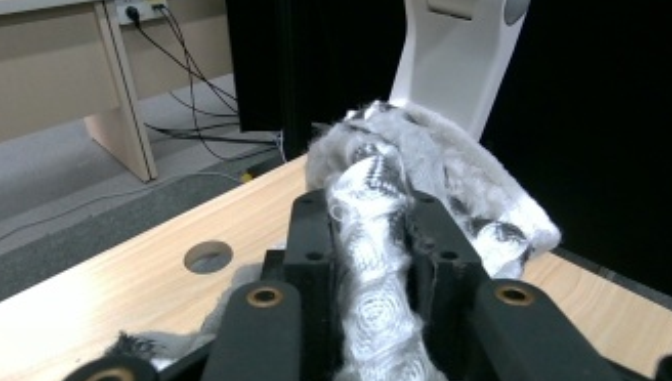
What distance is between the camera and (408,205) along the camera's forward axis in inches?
3.83

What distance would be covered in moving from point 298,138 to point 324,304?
155.3 centimetres

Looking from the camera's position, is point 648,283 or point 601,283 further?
point 648,283

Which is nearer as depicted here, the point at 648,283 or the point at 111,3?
the point at 648,283

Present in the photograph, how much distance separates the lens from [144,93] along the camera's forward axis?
5.088ft

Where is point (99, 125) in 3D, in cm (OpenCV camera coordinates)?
(-99.1, -27.0, 183.2)

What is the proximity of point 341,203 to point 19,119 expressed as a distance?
1555 mm

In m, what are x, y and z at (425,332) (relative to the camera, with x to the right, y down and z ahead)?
(0.016, 0.026, 0.082)

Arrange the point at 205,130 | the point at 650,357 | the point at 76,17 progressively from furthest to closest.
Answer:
the point at 205,130 > the point at 76,17 > the point at 650,357

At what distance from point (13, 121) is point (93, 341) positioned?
124.8 centimetres

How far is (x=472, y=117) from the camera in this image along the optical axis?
0.150 m

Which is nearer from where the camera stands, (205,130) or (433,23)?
(433,23)

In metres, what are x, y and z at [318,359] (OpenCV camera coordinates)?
(-0.003, 0.030, 0.079)

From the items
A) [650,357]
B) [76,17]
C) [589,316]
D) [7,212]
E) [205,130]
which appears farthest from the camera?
[205,130]

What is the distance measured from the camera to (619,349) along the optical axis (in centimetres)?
35.9

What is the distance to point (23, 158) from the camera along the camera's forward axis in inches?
73.22

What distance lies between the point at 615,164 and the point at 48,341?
3.300 ft

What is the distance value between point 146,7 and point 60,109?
0.426 m

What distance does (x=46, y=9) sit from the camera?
4.054 ft

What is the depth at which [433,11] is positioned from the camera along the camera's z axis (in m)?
0.148

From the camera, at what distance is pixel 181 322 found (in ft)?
1.249

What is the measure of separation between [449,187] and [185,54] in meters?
1.627

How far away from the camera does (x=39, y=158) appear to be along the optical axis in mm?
1860
